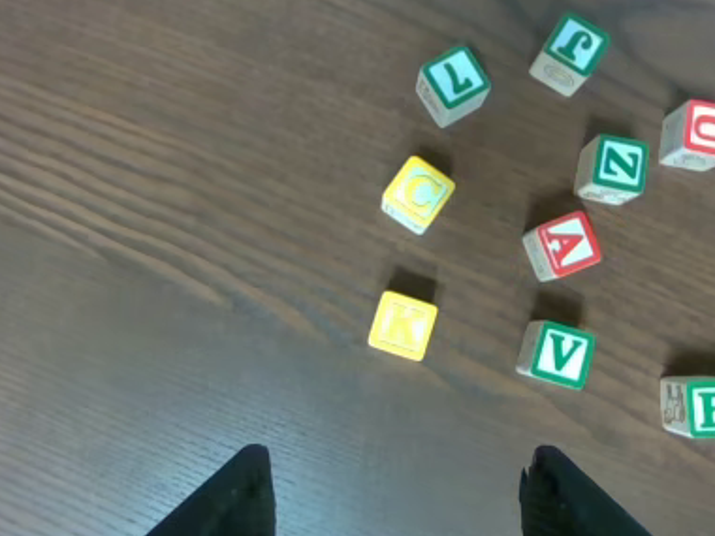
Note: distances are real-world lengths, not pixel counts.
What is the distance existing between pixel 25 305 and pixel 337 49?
23.2cm

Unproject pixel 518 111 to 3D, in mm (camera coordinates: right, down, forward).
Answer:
(98, -94, 364)

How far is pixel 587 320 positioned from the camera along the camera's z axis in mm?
350

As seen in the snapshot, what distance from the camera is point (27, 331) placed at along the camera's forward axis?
13.83 inches

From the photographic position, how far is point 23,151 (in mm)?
363

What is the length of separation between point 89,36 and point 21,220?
116 mm

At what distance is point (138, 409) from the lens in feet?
1.137

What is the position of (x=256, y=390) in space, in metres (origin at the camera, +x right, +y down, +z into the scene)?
(-0.056, 0.068, 0.347)

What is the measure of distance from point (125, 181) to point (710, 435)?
1.161 ft

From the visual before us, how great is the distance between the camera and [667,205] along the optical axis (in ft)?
1.171

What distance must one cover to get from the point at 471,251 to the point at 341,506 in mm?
162

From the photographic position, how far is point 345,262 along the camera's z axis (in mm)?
354

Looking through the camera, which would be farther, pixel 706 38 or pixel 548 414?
pixel 706 38

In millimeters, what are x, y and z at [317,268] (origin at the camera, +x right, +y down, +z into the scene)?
(-22, 0, 354)

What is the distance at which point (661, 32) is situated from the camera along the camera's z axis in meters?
0.369

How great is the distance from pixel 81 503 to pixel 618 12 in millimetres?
427

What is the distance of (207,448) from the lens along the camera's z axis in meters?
0.344

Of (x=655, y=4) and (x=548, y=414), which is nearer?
(x=548, y=414)

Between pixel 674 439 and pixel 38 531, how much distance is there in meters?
0.359

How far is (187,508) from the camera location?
74 millimetres
